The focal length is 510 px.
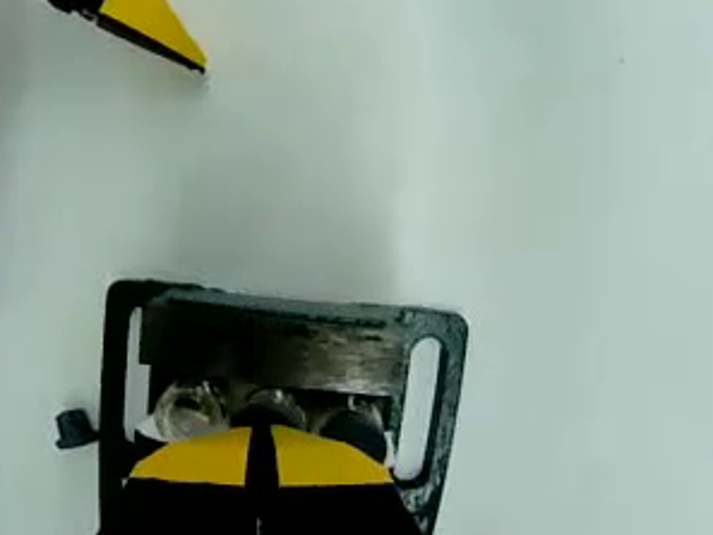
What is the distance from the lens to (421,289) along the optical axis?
19.2cm

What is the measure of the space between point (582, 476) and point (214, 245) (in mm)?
187

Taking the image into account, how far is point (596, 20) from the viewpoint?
196 millimetres

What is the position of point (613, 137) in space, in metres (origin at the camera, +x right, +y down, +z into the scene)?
(0.113, -0.050, 0.196)

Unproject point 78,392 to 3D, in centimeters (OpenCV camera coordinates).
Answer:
(-11.2, 5.6, 18.6)

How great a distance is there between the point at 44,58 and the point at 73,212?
75mm

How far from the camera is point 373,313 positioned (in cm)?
17.1

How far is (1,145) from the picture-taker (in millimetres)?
182

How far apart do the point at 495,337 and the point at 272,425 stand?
0.346ft

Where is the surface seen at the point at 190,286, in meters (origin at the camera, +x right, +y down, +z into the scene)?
(-0.061, 0.008, 0.184)

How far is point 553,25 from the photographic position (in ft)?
0.64

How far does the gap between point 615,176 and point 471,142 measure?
0.07 m

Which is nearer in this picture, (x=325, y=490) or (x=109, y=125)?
(x=325, y=490)

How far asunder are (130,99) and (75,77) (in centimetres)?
3.1

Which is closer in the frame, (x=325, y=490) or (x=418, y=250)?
(x=325, y=490)

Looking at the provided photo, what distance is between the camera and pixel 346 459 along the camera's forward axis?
10.1cm

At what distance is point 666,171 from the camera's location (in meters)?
0.20

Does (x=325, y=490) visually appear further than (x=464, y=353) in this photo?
No

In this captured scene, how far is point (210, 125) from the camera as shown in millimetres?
187

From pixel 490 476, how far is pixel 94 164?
0.682 ft

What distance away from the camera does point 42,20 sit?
0.18 metres
